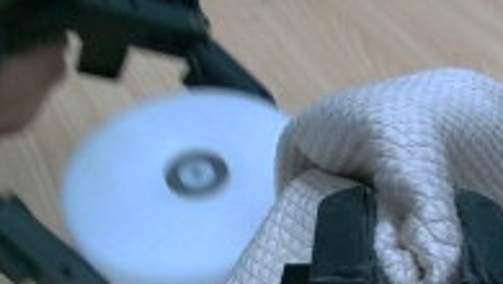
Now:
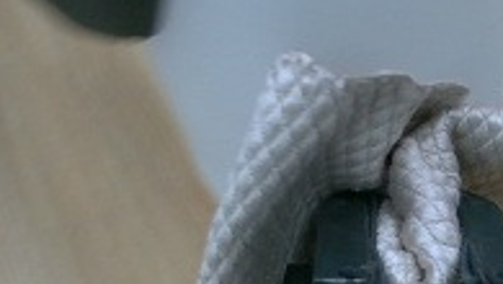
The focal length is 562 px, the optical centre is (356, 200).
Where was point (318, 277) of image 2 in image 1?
on the gripper
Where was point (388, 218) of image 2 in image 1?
moved
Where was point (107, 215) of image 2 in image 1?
out of view
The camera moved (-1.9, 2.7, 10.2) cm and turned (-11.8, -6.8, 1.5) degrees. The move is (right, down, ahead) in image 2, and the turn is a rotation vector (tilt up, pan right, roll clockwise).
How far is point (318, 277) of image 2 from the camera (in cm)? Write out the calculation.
Match in image 1: it moves with the camera, so can't triangulate
Depth ≈ 7.5 cm
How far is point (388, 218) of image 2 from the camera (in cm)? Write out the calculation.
Match in image 1: it moved, so can't triangulate
Depth ≈ 9.4 cm
